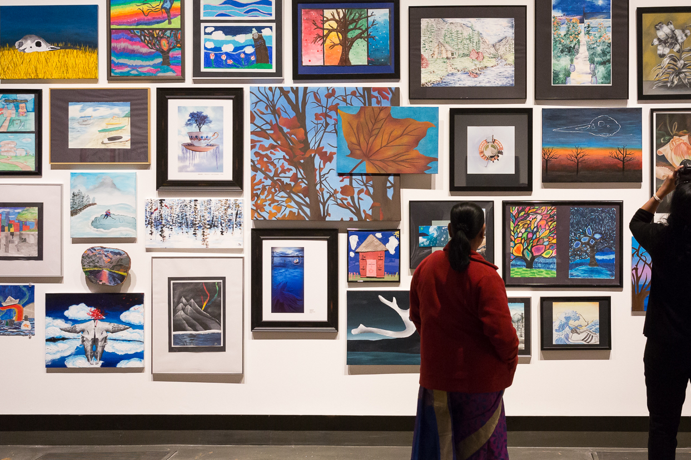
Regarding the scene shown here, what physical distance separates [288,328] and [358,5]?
2295 millimetres

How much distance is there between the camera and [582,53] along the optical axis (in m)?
4.82

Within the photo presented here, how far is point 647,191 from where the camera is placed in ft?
15.6

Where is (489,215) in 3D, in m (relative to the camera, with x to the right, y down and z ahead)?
(1.00, -0.10, 4.85)

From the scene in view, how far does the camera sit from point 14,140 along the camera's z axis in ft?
17.0

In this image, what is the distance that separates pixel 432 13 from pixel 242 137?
5.18ft

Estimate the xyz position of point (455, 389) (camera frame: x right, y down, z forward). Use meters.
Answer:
(0.49, 0.71, 3.10)

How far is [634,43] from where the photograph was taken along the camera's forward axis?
4.81 metres

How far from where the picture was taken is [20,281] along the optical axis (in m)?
5.18

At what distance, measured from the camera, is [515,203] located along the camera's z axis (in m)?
4.85

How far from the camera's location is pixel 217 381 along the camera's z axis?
16.5 feet

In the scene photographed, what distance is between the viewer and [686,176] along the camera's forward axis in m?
3.16

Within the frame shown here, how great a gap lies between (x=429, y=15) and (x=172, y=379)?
312cm

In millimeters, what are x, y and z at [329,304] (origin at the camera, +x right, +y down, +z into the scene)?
(-108, 526, 4944)

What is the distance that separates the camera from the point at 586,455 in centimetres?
450

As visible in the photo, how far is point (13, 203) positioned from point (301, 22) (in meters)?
2.40

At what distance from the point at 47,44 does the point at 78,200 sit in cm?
111

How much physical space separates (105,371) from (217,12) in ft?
8.67
